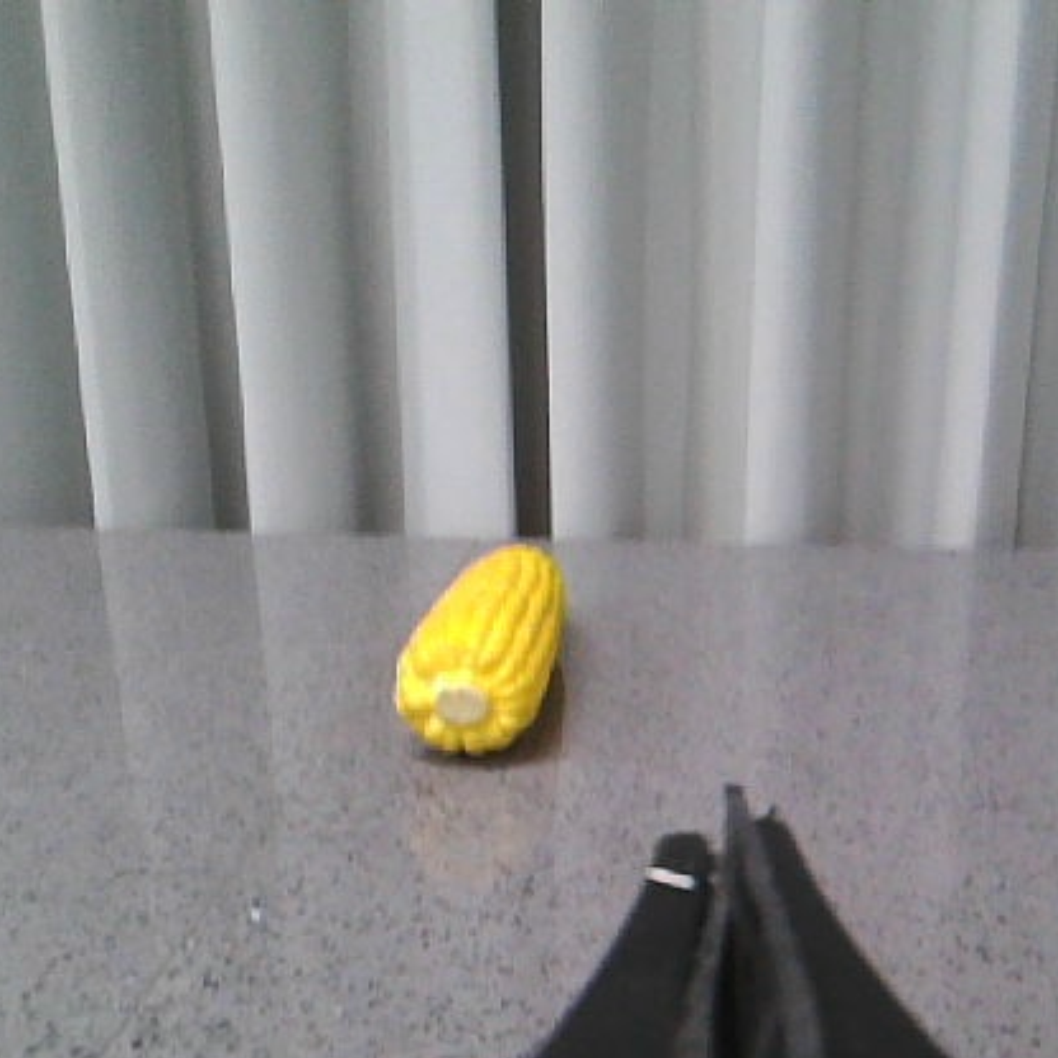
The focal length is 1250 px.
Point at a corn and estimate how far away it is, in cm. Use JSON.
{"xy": [481, 649], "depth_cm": 42.8}
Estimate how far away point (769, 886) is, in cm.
9.8
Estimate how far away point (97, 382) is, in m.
0.702
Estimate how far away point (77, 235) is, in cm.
67.8
